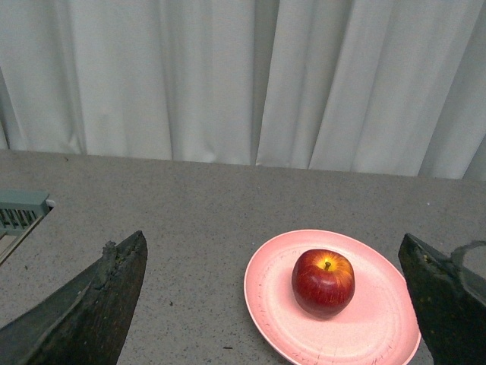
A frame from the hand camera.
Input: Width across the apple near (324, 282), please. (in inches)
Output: About 3.0 inches.
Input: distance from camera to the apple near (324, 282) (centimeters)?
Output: About 35.5 centimeters.
